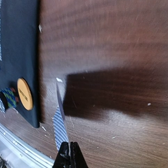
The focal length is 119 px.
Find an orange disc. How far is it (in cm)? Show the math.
Pixel: (24, 93)
Endpoints: (20, 77), (29, 110)
Size in pixels = √((29 - 20)² + (110 - 77)²) = 34 px
Real size ≈ 5.0 cm
Depth = focal length × real size / size in pixels = 119 × 5.0 / 34 = 17.5 cm
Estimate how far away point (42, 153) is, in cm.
23.5
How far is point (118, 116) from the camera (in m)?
0.112
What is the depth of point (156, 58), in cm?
7.8
